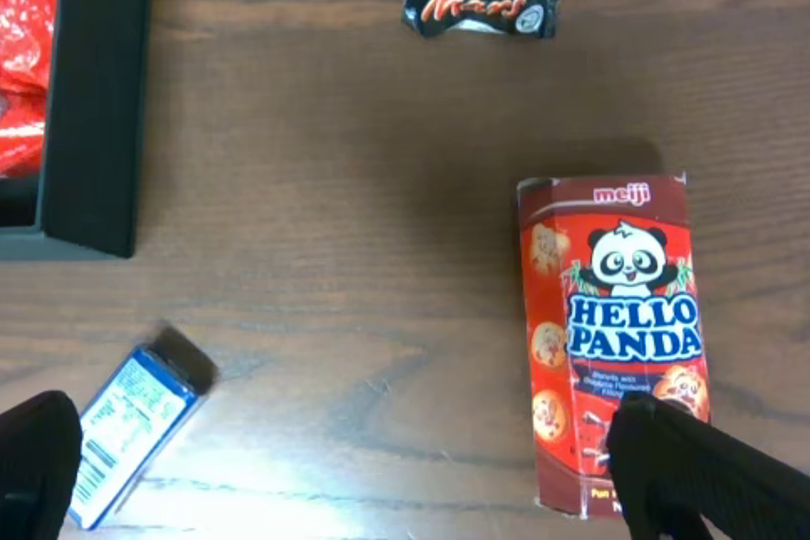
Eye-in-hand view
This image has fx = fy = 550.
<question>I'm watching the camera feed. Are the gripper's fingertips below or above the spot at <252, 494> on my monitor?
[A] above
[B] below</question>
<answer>[A]</answer>
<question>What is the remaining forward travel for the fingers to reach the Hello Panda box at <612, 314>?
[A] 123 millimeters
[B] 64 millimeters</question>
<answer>[A]</answer>
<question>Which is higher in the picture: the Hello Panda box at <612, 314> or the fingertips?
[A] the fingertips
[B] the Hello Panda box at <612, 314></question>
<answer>[B]</answer>
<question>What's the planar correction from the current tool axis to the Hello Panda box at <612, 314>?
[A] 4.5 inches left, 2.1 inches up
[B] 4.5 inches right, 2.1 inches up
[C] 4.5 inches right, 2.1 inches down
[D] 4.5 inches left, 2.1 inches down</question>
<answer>[C]</answer>
